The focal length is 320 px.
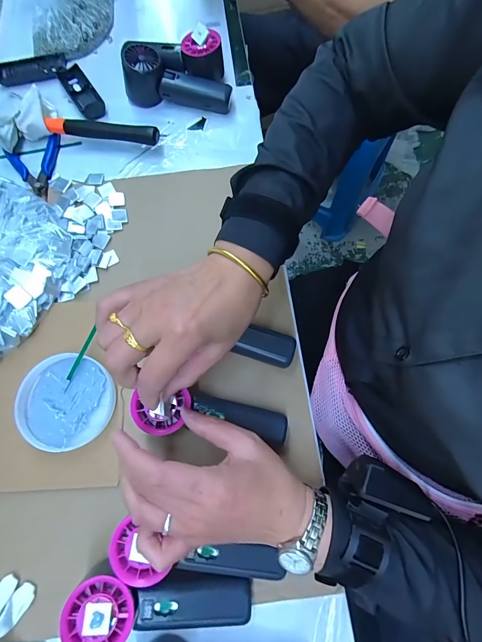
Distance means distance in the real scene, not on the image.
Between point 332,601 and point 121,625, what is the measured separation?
0.197 metres

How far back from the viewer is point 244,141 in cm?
45.6

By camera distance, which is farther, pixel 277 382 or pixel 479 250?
pixel 277 382

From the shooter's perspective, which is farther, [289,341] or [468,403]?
[289,341]

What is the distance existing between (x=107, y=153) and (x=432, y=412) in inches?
19.62

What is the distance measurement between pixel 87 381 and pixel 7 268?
161 millimetres

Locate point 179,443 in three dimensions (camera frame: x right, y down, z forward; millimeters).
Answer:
(-69, 135, 353)

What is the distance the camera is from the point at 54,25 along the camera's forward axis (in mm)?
495

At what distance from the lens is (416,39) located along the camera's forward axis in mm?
220

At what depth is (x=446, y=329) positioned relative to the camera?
0.202 meters

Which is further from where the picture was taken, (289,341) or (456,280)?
(289,341)

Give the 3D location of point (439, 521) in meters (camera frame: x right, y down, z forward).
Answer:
(0.173, 0.175, 0.284)

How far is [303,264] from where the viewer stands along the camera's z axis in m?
1.211

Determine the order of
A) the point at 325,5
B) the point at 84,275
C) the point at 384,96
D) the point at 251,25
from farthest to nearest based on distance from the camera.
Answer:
the point at 251,25, the point at 325,5, the point at 84,275, the point at 384,96

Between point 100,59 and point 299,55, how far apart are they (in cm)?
43.5

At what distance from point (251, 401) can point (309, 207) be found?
0.718 ft

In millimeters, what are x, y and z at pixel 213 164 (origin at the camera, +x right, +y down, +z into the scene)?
(-39, -222, 449)

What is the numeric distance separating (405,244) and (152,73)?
0.440 meters

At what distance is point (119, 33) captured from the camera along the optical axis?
0.530 m

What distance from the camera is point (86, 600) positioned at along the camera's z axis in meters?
0.261

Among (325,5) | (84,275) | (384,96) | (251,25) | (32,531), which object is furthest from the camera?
(251,25)

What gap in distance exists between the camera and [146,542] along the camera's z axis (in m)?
0.245

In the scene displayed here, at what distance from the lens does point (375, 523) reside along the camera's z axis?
0.883 ft
